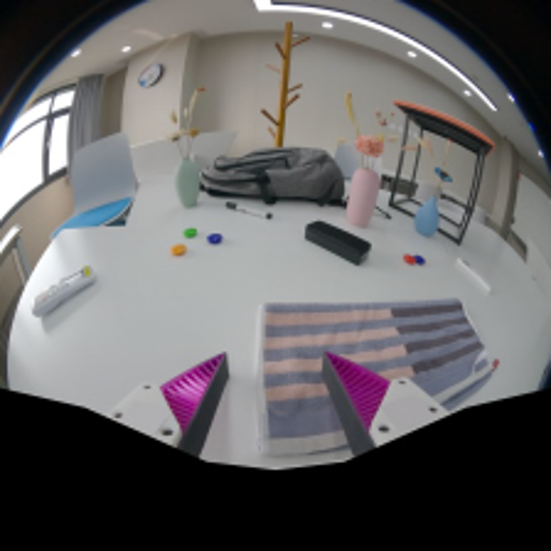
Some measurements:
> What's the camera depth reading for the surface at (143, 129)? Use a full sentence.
From where the picture was taken, the surface at (143, 129) is about 1755 millimeters away.
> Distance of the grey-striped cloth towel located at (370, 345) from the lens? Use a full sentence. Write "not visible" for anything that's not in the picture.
The distance between the lens and the grey-striped cloth towel located at (370, 345) is 220 millimeters.
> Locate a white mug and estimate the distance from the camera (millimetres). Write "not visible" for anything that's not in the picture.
not visible
